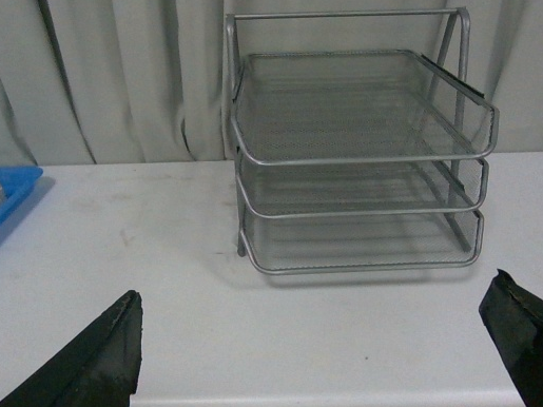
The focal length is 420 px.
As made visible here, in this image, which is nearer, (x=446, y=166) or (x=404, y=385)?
(x=404, y=385)

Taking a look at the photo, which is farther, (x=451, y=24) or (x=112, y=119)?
(x=112, y=119)

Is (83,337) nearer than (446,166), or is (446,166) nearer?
(83,337)

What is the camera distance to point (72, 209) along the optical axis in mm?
626

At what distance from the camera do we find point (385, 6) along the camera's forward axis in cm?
61.6

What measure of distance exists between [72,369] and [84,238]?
0.541 metres

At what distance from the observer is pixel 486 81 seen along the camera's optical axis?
2.211 feet

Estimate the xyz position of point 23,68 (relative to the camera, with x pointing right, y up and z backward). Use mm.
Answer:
(-380, 208, -628)

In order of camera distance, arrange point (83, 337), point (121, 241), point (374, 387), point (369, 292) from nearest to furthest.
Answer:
point (83, 337), point (374, 387), point (369, 292), point (121, 241)

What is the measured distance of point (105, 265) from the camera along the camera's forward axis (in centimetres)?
51.9

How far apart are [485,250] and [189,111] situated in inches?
18.77

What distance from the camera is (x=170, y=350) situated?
0.412m

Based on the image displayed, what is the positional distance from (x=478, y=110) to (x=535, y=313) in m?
0.422

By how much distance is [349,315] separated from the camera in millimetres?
448

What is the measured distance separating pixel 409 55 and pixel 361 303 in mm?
402

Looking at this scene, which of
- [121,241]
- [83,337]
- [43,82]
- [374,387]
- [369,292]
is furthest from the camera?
[43,82]

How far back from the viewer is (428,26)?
63.5cm

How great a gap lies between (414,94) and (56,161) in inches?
24.97

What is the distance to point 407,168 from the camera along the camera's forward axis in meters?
0.706

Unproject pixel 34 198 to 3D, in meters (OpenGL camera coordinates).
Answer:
(-0.376, 0.007, -0.654)

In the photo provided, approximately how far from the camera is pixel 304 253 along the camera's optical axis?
1.756 ft

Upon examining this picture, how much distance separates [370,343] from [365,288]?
7.7 cm

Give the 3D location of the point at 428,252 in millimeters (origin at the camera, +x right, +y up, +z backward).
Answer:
(200, -62, -538)
